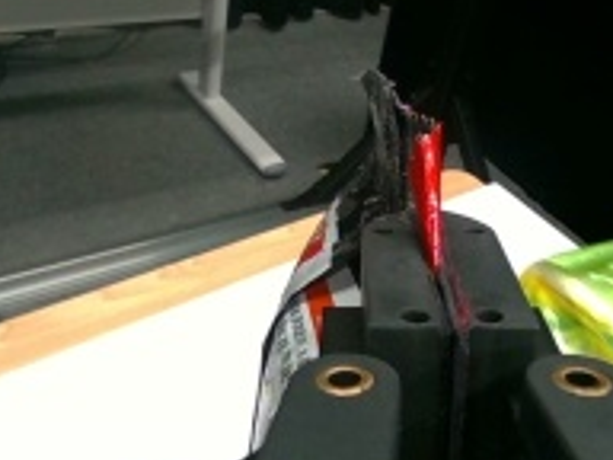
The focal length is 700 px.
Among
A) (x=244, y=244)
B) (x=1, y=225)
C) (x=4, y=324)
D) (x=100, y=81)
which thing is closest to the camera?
(x=4, y=324)

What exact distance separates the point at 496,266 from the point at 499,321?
0.049 feet

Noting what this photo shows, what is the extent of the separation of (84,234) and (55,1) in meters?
0.553

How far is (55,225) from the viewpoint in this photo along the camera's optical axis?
1485 millimetres

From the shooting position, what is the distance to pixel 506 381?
79mm

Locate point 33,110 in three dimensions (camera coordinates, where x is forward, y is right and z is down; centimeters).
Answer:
(178.5, -67.8, -30.0)

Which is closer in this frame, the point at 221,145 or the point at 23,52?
the point at 221,145

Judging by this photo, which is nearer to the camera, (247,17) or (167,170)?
(167,170)

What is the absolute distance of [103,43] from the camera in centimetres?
210.4

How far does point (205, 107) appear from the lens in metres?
1.875

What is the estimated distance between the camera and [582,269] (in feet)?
1.063

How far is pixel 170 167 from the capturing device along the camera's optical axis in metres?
1.702

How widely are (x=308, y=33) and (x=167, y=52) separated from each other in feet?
1.840

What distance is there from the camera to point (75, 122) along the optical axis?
5.820ft

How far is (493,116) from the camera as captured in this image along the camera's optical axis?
139.7 cm

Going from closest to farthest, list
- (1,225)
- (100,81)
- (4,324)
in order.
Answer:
(4,324), (1,225), (100,81)

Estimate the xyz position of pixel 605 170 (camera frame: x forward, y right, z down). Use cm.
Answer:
(111.4, 49.6, -9.8)

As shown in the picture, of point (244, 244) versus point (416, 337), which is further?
point (244, 244)

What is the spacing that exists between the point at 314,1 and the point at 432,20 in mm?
1043

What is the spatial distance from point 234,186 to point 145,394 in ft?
4.154

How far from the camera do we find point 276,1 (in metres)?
2.408

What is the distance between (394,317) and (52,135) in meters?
1.769

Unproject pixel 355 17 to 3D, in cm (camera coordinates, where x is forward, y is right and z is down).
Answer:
(262.9, 19.4, -80.8)
